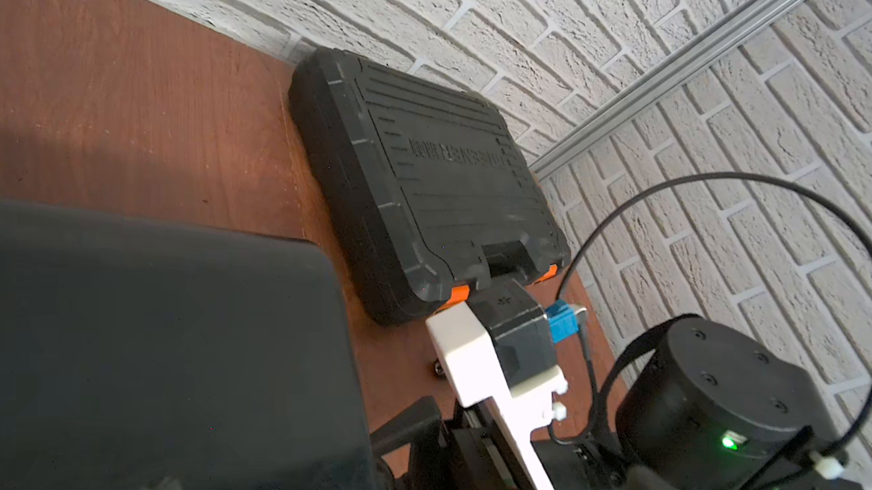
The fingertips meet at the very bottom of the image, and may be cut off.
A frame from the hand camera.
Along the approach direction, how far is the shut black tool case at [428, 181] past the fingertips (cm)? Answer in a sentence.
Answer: The forward distance from the fingertips along the gripper's axis to the shut black tool case at [428, 181] is 37 centimetres.
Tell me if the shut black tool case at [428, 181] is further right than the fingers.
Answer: yes
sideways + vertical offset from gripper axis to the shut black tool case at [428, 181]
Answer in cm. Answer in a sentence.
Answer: The alignment correction needed for the shut black tool case at [428, 181] in the end effector's frame is 2 centimetres to the right and 7 centimetres down.
